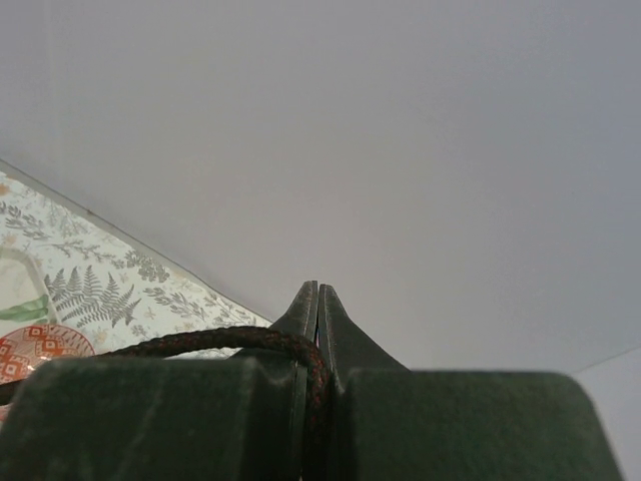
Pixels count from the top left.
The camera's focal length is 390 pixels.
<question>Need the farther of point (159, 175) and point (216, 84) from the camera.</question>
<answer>point (159, 175)</answer>
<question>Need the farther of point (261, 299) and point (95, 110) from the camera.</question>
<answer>point (261, 299)</answer>
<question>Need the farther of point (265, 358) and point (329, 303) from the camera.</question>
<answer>point (329, 303)</answer>
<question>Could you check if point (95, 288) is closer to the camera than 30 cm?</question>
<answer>nope</answer>
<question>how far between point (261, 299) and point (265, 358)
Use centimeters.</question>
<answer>60.5 cm</answer>
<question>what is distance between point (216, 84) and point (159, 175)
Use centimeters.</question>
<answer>19.3 cm</answer>
